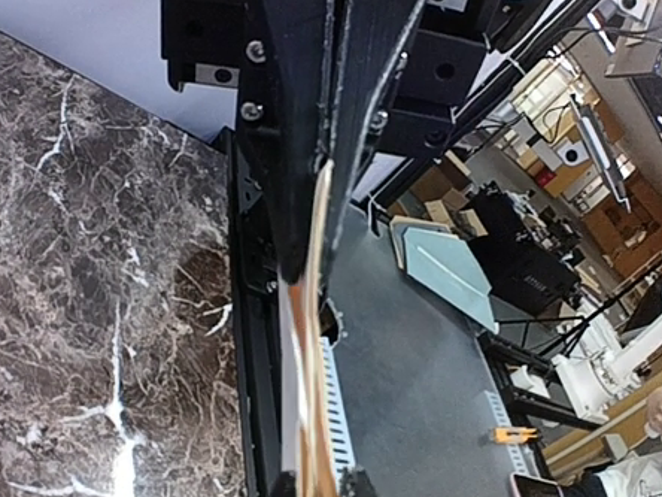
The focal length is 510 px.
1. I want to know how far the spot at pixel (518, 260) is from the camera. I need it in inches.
137.0
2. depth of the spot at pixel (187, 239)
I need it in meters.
0.515
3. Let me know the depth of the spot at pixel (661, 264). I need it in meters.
2.720
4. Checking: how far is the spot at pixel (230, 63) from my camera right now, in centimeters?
16.3
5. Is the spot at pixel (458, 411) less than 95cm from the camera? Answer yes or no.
Yes.
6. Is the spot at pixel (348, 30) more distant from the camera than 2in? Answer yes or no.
Yes.
